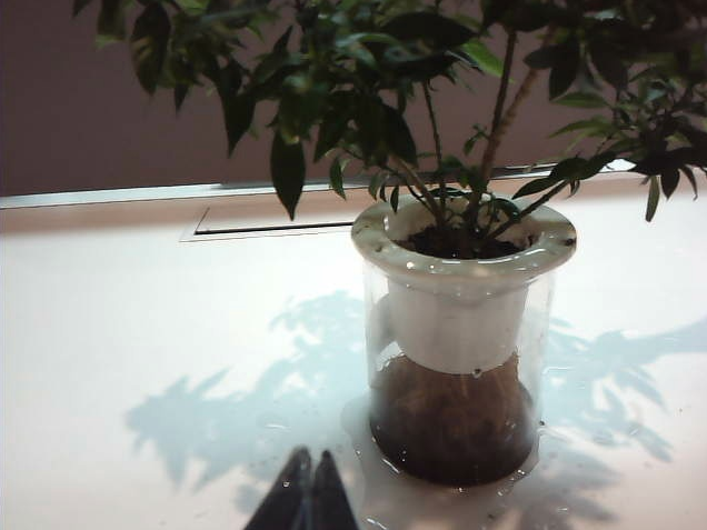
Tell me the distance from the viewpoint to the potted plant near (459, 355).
roughly 25.0 cm
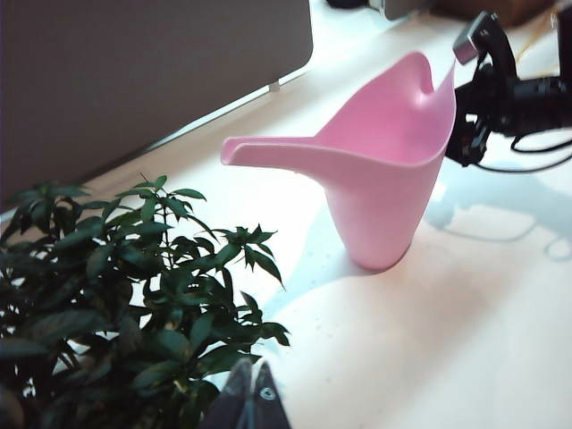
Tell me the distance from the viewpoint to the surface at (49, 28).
roughly 56.6 cm
